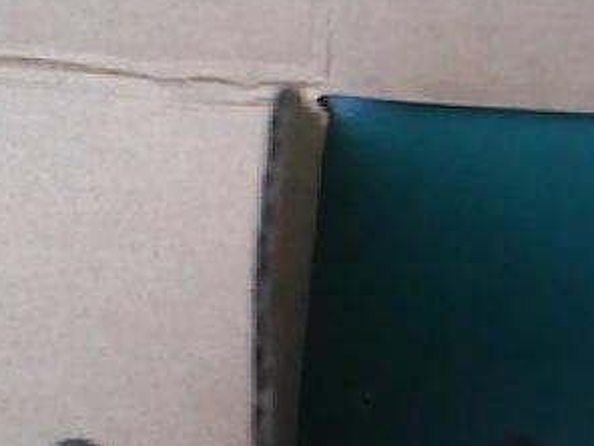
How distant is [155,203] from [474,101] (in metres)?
0.06

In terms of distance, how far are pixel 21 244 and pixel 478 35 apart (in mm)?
88

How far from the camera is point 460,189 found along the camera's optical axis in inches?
5.91

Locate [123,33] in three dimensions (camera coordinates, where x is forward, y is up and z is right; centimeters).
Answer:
(16.4, 3.1, -2.9)

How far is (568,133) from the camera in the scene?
0.14 meters

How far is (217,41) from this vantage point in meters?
0.16

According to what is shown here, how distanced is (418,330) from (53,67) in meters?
0.08

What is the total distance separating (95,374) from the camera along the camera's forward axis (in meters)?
0.18

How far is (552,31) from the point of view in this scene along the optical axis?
145mm

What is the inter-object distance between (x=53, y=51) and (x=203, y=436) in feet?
0.24

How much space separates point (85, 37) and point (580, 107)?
0.264 feet

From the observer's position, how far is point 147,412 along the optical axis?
0.18m

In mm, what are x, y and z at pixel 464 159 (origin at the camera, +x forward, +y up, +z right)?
(149, 9, 25)

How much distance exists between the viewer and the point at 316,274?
0.523ft

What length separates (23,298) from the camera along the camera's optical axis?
181mm

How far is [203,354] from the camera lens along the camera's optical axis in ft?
0.56

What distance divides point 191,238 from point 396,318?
37mm

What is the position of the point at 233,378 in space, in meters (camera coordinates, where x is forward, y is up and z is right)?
(0.171, -0.027, -0.011)
